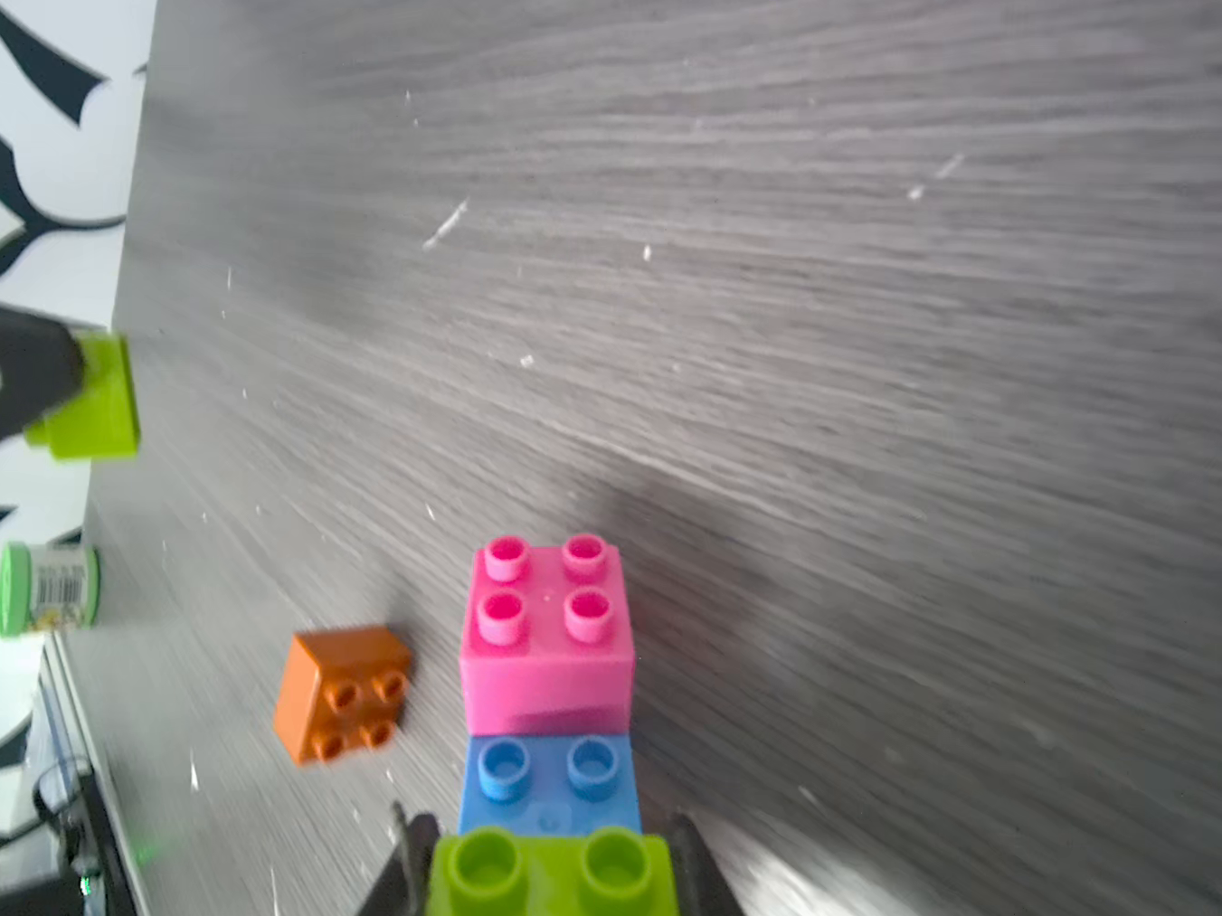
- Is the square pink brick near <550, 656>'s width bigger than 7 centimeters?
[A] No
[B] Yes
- A
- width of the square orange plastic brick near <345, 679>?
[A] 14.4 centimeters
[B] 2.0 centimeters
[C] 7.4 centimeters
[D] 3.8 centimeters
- D
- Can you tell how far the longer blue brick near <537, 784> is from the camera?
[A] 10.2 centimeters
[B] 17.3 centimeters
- A
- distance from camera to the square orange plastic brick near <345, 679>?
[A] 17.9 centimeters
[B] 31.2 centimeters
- A
